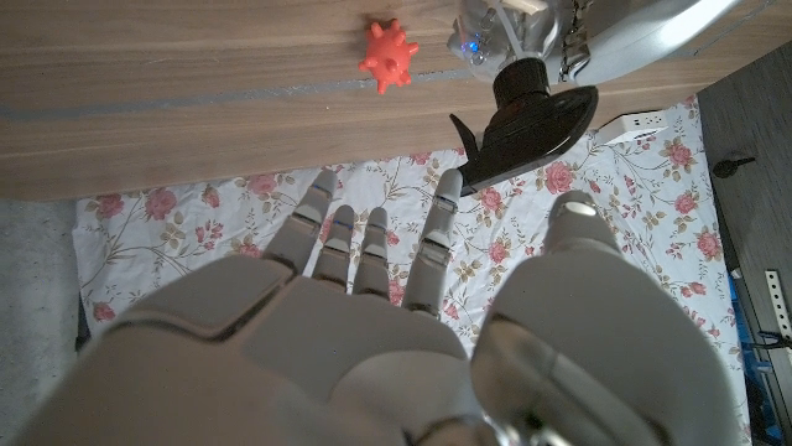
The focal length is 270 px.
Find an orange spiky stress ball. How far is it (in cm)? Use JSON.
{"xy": [389, 53], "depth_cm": 29.5}
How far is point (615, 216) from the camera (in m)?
0.754
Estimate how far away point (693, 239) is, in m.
0.781
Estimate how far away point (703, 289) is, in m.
0.772
